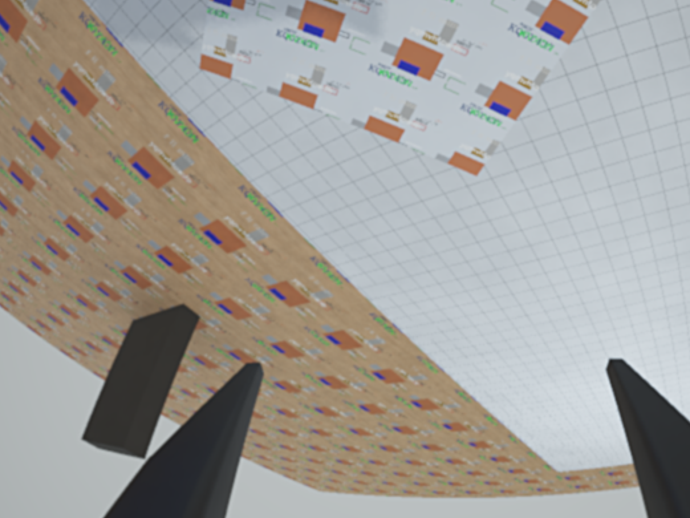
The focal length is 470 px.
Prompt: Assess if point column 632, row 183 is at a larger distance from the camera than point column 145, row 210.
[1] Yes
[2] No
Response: 2

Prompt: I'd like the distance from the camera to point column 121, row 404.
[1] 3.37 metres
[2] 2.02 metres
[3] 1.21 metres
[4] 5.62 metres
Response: 2

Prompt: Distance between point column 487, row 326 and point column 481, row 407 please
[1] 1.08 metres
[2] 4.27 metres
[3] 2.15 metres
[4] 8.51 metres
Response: 3

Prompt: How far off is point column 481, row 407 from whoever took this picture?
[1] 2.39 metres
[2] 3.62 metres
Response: 1

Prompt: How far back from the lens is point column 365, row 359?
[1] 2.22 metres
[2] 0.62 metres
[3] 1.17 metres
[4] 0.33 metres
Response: 1

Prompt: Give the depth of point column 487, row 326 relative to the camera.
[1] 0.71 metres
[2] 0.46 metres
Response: 2

